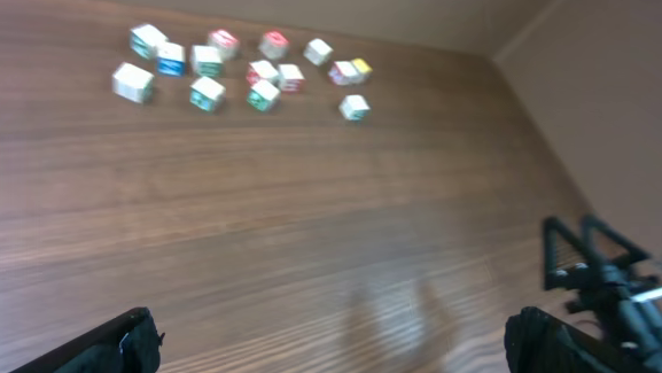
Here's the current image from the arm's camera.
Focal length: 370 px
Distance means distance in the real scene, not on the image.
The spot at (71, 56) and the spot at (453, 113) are 678 millimeters apart.
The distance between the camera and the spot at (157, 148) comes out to 462 millimeters.
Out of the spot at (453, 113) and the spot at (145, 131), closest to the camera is the spot at (145, 131).
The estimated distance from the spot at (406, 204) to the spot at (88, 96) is 462 millimeters.
